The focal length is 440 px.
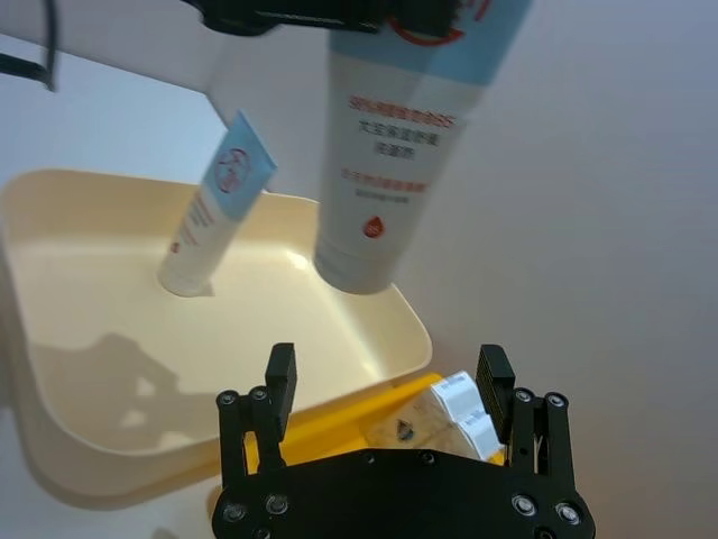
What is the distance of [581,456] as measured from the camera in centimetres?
37.2

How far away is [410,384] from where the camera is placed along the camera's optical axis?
0.408 metres

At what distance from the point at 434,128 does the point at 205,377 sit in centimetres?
30.1

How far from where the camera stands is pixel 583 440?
1.217ft

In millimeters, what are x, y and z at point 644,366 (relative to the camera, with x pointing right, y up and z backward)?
(221, -76, -340)

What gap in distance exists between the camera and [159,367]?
0.360 m

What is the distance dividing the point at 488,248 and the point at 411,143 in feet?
0.910

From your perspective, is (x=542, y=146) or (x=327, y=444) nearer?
(x=327, y=444)

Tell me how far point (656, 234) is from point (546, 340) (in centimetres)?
12.3

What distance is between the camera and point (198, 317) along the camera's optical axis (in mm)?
417

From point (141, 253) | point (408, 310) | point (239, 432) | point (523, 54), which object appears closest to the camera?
point (239, 432)

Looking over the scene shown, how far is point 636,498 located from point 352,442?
235mm

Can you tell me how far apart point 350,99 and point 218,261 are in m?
0.277

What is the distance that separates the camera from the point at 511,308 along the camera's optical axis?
0.413 meters

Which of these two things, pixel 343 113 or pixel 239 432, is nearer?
pixel 239 432

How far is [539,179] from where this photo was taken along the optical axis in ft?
1.285

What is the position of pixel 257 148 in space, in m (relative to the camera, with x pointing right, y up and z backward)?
(-0.082, 0.096, -0.349)

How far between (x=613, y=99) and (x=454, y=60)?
0.881 ft

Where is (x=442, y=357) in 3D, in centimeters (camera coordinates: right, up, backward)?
(8.6, -9.3, -46.5)

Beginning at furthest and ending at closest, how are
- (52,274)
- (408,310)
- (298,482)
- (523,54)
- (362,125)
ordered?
1. (408,310)
2. (523,54)
3. (52,274)
4. (362,125)
5. (298,482)

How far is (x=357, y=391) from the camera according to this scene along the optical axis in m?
0.353

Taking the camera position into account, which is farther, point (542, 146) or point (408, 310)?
point (408, 310)

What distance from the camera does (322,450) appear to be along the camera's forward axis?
368 millimetres
